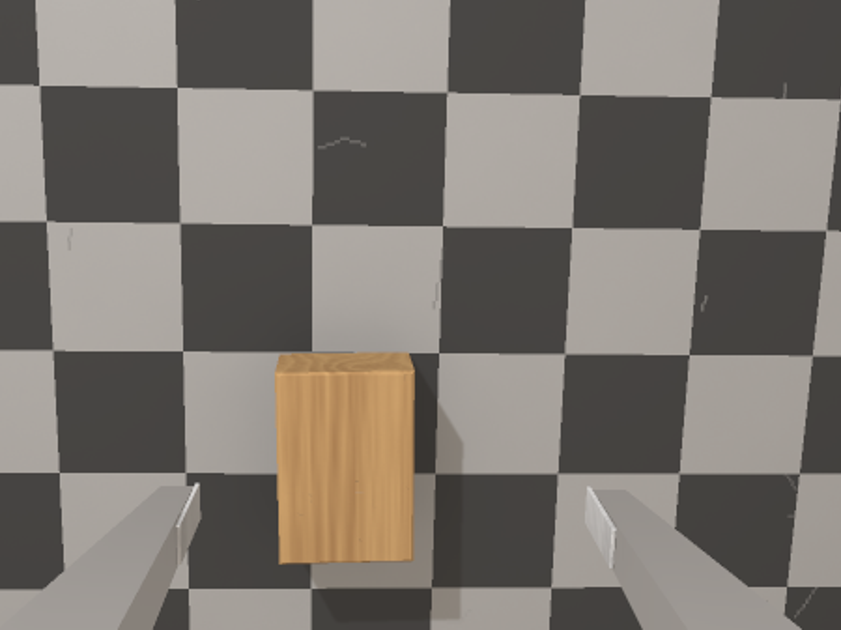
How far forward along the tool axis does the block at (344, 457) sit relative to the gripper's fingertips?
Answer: 1.6 inches
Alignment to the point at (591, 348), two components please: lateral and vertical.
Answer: 1.9 inches right, then 0.5 inches up
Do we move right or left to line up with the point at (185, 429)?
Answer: left
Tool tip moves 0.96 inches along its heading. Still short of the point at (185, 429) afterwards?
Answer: yes
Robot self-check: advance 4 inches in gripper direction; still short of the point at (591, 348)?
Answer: no
